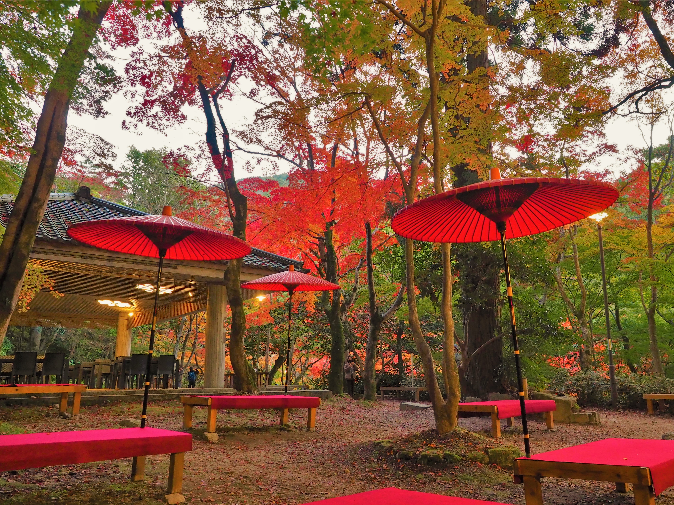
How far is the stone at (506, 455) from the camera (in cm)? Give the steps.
Edge pixels: (489, 459), (521, 454)
Physical size ≈ 33.8 cm
Size in pixels = √((521 − 489)² + (459 − 454)²) = 32 px
Focal length ≈ 450 px
Depth = focal length × physical size ÷ size in pixels = 450 × 33.8 ÷ 32 = 475.3 cm
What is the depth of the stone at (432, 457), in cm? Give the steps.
Edge pixels: (417, 460), (444, 458)
Physical size ≈ 27.2 cm
Size in pixels = √((444 − 417)² + (460 − 458)²) = 27 px
Depth = focal length × physical size ÷ size in pixels = 450 × 27.2 ÷ 27 = 453.3 cm
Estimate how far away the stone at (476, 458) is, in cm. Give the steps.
Edge pixels: (466, 454), (489, 458)
Physical size ≈ 23.2 cm
Size in pixels = √((489 − 466)² + (458 − 454)²) = 23 px
Depth = focal length × physical size ÷ size in pixels = 450 × 23.2 ÷ 23 = 453.9 cm
